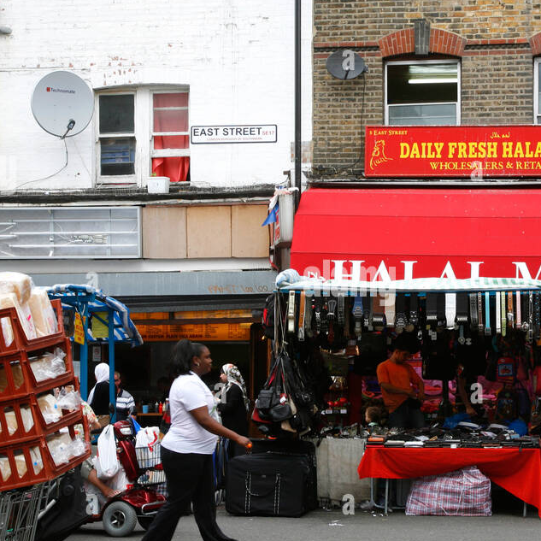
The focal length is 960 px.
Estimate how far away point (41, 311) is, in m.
5.156
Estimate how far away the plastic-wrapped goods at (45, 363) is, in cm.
512.9
